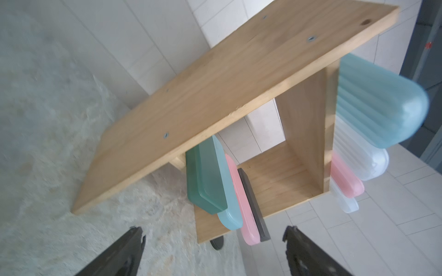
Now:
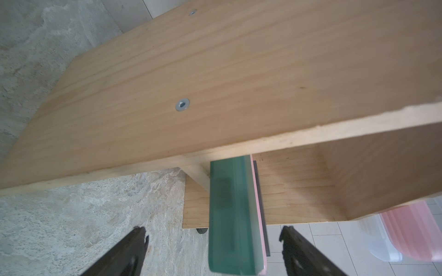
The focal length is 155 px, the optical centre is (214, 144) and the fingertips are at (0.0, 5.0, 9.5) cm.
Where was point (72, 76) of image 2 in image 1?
[106, 141]
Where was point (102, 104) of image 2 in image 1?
[128, 148]
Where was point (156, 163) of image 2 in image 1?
[158, 162]
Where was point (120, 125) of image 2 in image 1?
[139, 153]
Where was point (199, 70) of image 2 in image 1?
[171, 119]
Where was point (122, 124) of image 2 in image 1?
[141, 152]
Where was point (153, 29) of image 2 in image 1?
[147, 104]
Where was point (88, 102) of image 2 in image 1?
[121, 150]
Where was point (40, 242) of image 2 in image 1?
[100, 243]
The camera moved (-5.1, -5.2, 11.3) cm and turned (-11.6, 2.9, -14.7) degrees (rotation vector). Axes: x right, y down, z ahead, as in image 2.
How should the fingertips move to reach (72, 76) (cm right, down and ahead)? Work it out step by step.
Same point in image 1: (106, 141)
Lens distortion: small
Without the rotation = (106, 141) rotated by (11.6, -2.9, 14.7) degrees = (98, 78)
Disparity in x = 98 - 72 = 26 px
Pixels from centre = 98 - 214 = -116 px
Depth = (focal length * move right - pixels from centre * move ahead) / disparity = (155 * (-5.1) - (-116) * 11.3) / 26 = (-790.5 - (-1310.8)) / 26 = 520.3 / 26 = 20.0 cm
Right of the camera: about -18.4 cm
Down from the camera: about -8.3 cm
Offset = (right, down, depth) - fingertips = (-18.4, -8.3, 20.0) - (0.0, 5.0, 9.5) = (-18.4, -13.3, 10.5) cm
Between the fingers? no
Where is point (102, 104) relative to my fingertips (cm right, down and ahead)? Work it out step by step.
Same point in image 1: (128, 148)
Lens distortion: small
Without the rotation = (128, 148) rotated by (11.6, -2.9, 14.7) degrees = (121, 92)
Disparity in x = 121 - 102 = 19 px
Pixels from centre = 121 - 214 = -93 px
Depth = (focal length * move right - pixels from centre * move ahead) / disparity = (155 * (-5.1) - (-93) * 11.3) / 19 = (-790.5 - (-1050.9)) / 19 = 260.4 / 19 = 13.7 cm
Right of the camera: about -10.0 cm
Down from the camera: about -3.4 cm
Offset = (right, down, depth) - fingertips = (-10.0, -3.4, 13.7) - (0.0, 5.0, 9.5) = (-10.0, -8.4, 4.2) cm
Between the fingers? no
